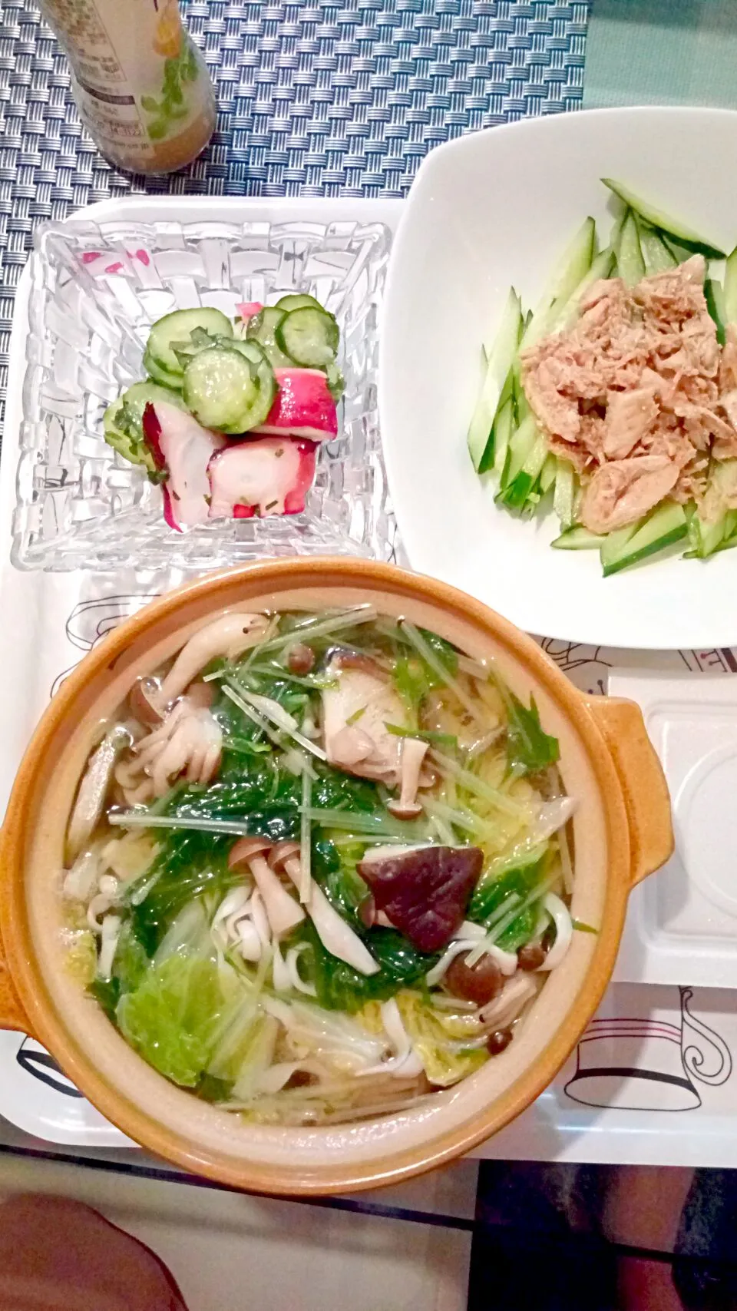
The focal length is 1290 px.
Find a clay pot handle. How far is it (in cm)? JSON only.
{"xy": [638, 782], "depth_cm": 39.3}
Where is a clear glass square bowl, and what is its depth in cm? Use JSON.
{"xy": [109, 355], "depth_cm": 50.5}
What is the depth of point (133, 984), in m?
0.405
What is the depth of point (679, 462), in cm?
46.6
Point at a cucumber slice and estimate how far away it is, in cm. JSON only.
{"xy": [494, 383], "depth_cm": 48.6}
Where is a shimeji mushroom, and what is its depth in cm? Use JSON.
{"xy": [324, 914], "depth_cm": 40.8}
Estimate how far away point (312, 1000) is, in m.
0.415
